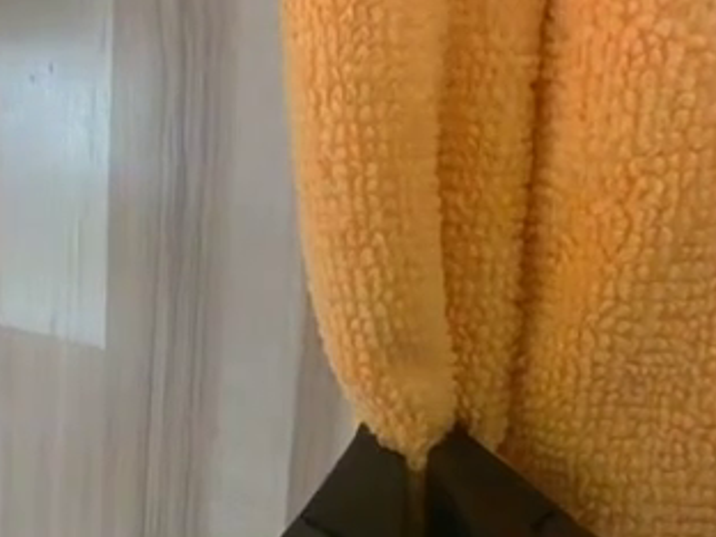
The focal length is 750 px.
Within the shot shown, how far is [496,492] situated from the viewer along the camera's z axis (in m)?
0.080

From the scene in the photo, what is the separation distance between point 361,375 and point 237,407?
1.65 inches

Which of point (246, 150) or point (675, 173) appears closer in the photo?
point (675, 173)

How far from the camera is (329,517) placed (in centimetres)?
7.2

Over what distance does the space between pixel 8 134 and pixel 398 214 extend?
0.096 m

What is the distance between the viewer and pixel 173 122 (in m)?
0.132

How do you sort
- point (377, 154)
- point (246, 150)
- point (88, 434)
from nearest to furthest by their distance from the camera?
point (377, 154) < point (246, 150) < point (88, 434)

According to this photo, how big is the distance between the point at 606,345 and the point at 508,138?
0.030 meters

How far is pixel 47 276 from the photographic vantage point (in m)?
0.148

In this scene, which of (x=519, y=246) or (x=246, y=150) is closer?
(x=519, y=246)

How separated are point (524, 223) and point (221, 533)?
0.079 m

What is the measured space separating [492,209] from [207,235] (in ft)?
0.173

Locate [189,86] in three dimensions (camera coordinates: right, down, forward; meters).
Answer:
(-0.029, -0.031, 0.130)

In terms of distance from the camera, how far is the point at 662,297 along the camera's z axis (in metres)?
0.095

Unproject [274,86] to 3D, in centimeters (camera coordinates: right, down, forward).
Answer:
(-1.4, -2.9, 12.2)

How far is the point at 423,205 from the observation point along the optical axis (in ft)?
0.313

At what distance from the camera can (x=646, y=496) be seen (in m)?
0.098

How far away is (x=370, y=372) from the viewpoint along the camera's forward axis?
95 mm

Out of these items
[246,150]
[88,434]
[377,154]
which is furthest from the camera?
[88,434]

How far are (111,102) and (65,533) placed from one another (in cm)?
8.9

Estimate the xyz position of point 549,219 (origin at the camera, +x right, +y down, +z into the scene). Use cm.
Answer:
(2.5, -0.6, 10.1)

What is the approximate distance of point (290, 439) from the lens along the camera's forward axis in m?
0.126

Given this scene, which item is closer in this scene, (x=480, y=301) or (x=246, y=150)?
(x=480, y=301)
